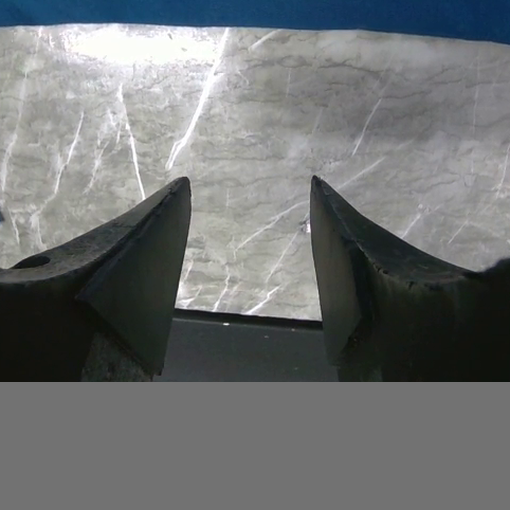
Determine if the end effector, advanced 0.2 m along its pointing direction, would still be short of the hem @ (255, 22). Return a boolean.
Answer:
False
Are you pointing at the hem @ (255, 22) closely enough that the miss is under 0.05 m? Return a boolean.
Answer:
True
